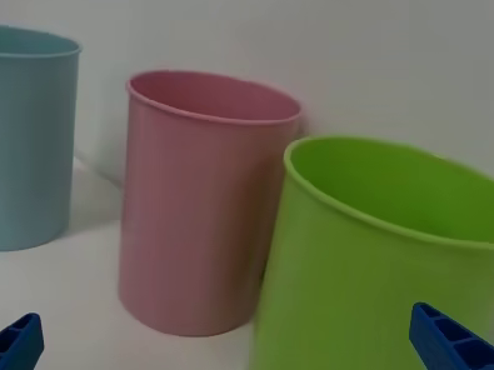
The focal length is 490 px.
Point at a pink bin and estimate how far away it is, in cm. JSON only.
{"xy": [203, 178], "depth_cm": 40.4}
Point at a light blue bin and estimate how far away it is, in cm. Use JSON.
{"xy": [3, 128], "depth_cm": 48.8}
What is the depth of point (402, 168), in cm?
39.3
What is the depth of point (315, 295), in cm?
29.6
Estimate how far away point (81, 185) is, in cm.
72.7
